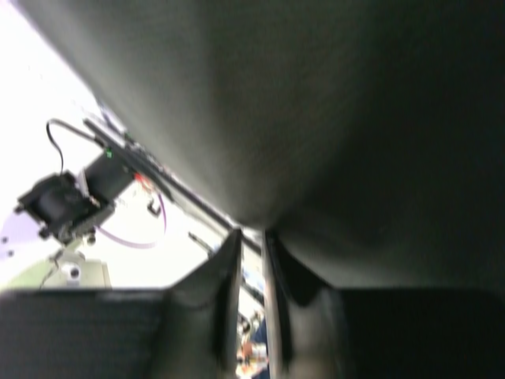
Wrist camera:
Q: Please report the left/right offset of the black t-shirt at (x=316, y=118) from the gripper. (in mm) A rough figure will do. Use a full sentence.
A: The TCP must translate sideways to align with the black t-shirt at (x=316, y=118), by 16 mm right.
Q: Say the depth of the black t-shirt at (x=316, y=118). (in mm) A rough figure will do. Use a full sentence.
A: The range from the camera to the black t-shirt at (x=316, y=118) is 74 mm.
